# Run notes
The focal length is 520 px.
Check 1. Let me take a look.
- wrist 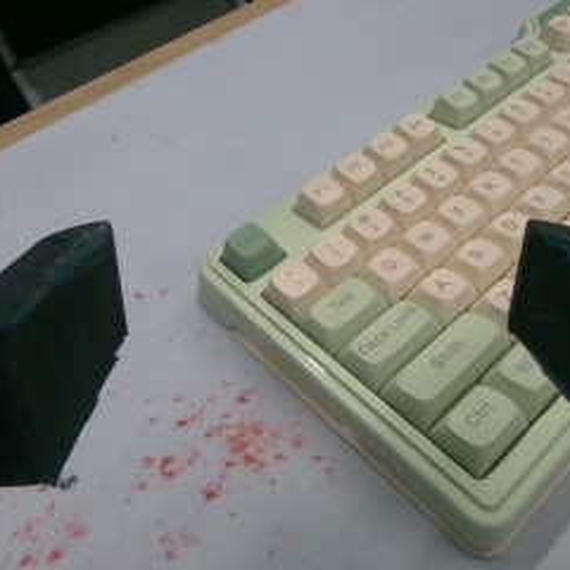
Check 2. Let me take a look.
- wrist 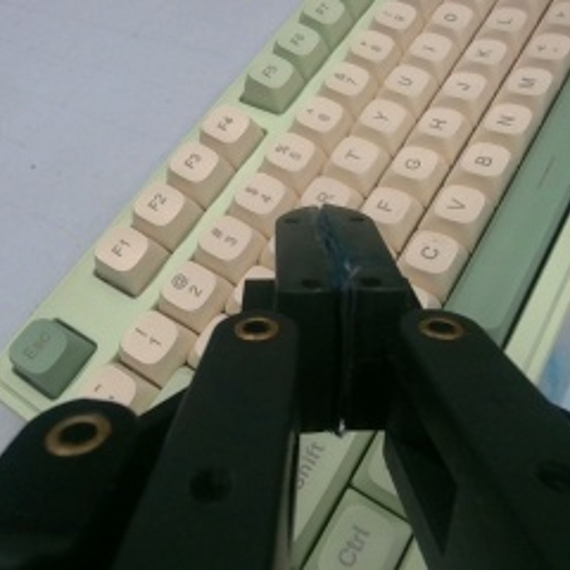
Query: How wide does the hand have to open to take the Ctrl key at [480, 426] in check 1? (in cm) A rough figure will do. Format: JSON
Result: {"value_cm": 2}
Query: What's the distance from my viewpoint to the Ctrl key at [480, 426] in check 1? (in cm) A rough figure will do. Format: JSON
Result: {"value_cm": 14}
